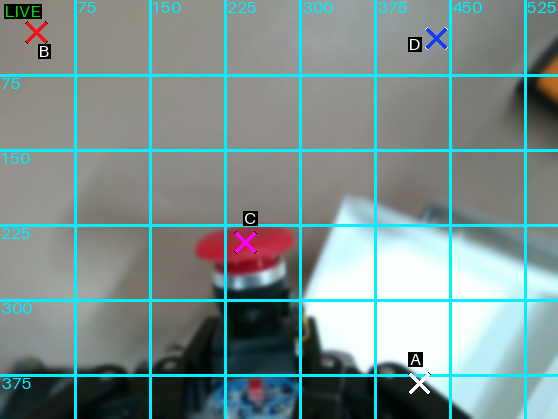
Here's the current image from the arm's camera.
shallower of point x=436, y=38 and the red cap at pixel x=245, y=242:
the red cap at pixel x=245, y=242
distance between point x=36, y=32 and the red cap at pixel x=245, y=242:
38.9 cm
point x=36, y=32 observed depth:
35.6 cm
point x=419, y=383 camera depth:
10.1 cm
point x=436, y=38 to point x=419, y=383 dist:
34.4 cm
